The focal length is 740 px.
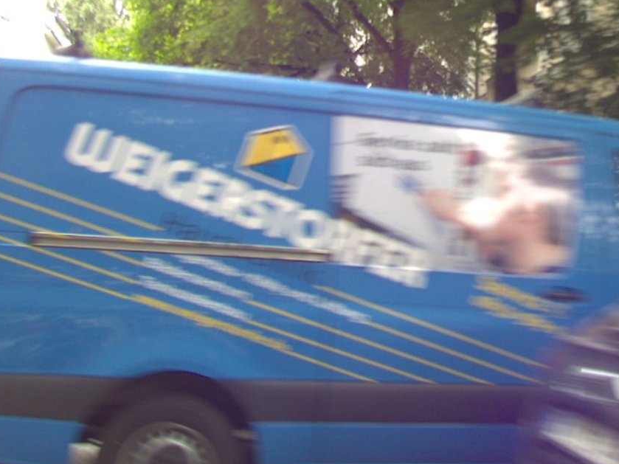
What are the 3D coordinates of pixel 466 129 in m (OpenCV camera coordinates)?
(0.84, -0.53, 3.88)

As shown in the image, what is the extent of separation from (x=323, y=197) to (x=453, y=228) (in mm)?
692

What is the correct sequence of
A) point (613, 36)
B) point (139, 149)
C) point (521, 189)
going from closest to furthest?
1. point (139, 149)
2. point (521, 189)
3. point (613, 36)

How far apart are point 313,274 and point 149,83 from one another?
3.96 ft

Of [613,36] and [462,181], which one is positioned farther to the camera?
[613,36]

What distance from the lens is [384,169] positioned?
12.4 ft

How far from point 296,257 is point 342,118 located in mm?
735

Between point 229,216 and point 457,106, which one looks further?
point 457,106

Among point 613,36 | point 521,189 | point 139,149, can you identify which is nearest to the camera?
point 139,149

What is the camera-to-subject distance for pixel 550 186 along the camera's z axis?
390cm

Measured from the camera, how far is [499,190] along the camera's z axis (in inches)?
151

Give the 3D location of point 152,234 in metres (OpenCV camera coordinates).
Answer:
(-0.74, 0.01, 3.58)

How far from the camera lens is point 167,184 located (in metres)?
3.64

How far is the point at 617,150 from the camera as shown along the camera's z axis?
13.0 feet

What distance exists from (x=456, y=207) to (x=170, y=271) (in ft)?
4.83

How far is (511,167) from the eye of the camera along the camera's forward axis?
3.87 m

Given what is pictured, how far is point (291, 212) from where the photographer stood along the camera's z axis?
3665 millimetres

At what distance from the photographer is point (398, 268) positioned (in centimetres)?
371

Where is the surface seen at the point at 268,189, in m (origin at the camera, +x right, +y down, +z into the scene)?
(-0.20, -0.20, 3.68)

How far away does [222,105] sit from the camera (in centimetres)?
372

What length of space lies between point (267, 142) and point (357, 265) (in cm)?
75

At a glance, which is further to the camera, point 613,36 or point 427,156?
point 613,36

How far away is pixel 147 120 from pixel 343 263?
117 cm
